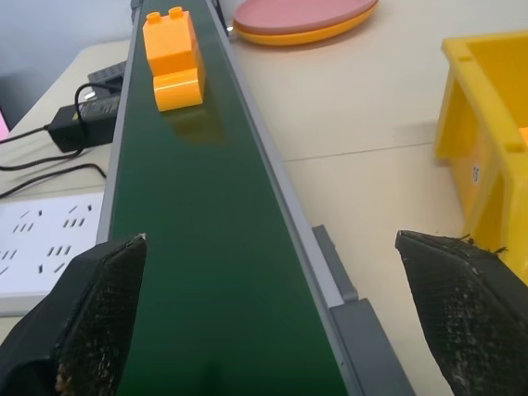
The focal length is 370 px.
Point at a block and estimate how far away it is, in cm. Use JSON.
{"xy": [173, 60], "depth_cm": 25.3}
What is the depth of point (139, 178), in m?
0.21
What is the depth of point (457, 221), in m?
0.22
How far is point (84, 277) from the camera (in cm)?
7.0
